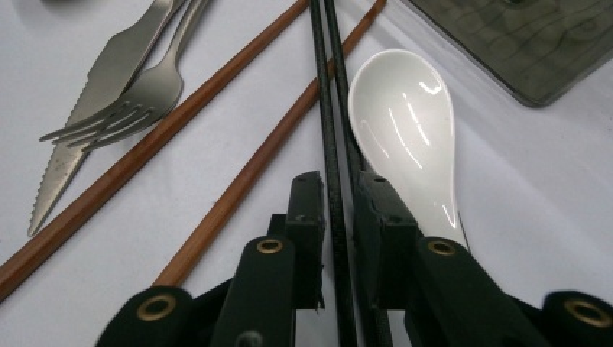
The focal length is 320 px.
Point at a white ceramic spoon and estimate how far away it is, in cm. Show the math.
Location: (405, 123)
Edges: (363, 155), (455, 145)
Size in pixels = sqrt((455 - 363)**2 + (155 - 145)**2) = 93 px
Real size ~ 3.8 cm
Depth = focal length * real size / size in pixels = 320 * 3.8 / 93 = 13.1 cm
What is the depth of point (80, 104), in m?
0.14
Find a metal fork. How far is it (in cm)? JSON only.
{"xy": [143, 94], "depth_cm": 13.8}
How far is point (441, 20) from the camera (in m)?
0.16
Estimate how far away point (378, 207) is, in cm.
7.6
